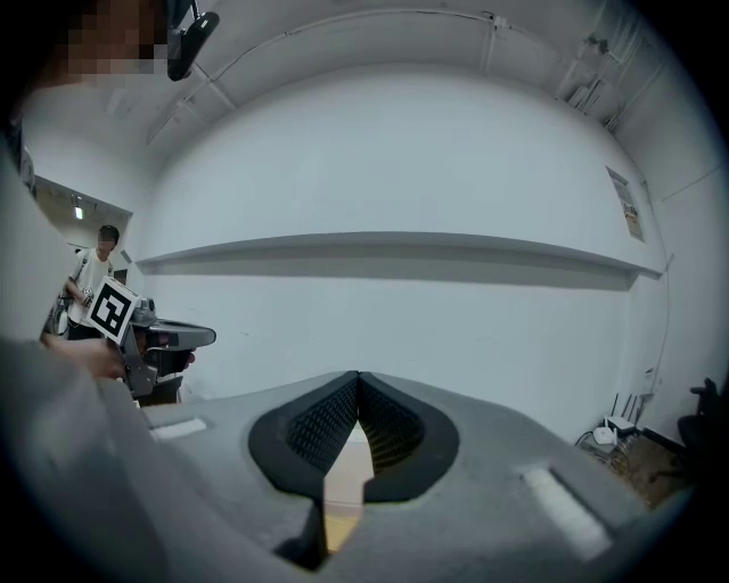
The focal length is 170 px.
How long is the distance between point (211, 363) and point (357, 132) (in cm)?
171.1

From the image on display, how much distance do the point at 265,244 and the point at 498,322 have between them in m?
1.183

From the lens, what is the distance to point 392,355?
72.9 cm

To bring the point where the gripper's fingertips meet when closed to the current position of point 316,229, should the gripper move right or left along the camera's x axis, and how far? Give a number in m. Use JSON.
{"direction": "left", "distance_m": 0.184}

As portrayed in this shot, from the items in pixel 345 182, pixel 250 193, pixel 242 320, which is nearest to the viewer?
pixel 345 182

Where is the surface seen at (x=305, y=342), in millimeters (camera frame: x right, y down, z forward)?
(-284, 265, 811)

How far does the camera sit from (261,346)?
86.0 centimetres

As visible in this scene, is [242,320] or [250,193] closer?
[250,193]

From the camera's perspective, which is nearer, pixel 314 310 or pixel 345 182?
pixel 345 182

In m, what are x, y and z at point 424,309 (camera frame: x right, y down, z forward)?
(0.266, 0.088, 0.721)

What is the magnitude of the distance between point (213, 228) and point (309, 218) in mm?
682

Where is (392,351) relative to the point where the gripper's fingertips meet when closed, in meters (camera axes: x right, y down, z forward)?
(0.137, 0.224, 0.624)

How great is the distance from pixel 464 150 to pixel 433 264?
54.9cm

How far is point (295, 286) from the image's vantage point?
33.33 inches

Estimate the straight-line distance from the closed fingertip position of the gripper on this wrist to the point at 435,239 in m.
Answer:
0.671

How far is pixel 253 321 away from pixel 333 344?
19.83 inches

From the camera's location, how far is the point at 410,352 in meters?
0.715

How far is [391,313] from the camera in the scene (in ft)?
2.447

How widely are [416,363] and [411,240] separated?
1.746 ft

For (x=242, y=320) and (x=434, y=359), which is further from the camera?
(x=242, y=320)

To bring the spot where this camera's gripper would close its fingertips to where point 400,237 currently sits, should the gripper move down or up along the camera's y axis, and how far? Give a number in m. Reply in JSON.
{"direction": "up", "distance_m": 0.259}

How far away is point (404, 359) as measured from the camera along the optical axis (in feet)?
2.353

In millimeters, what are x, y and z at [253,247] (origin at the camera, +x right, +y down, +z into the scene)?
(-620, -234, 865)

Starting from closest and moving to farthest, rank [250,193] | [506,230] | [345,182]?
[506,230], [345,182], [250,193]

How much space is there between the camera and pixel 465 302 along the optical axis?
2.259 ft

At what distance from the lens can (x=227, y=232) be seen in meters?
0.774

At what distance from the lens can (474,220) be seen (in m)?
0.554
